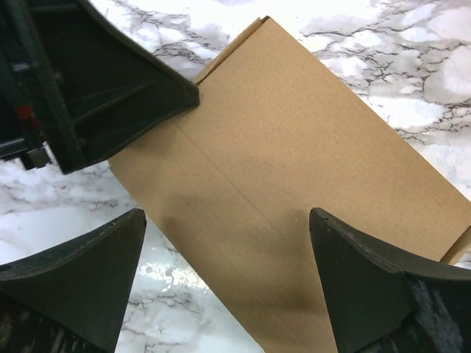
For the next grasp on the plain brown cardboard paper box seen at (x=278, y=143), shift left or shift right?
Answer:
Right.
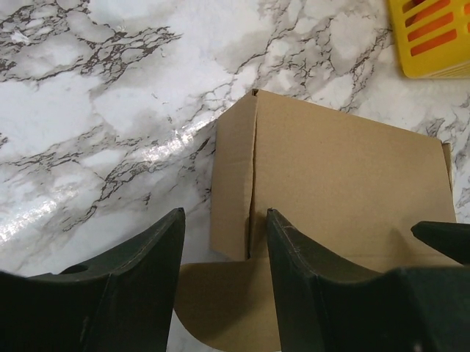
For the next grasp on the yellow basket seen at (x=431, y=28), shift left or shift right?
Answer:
Right.
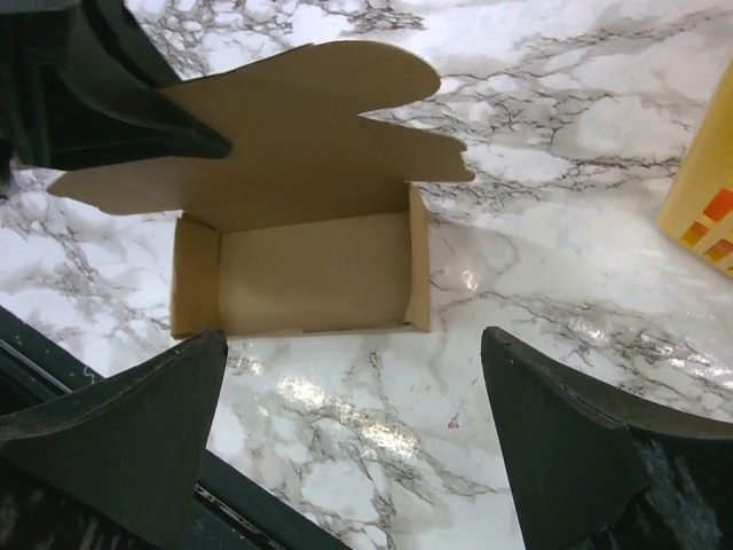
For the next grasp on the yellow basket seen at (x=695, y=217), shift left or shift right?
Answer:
Right.
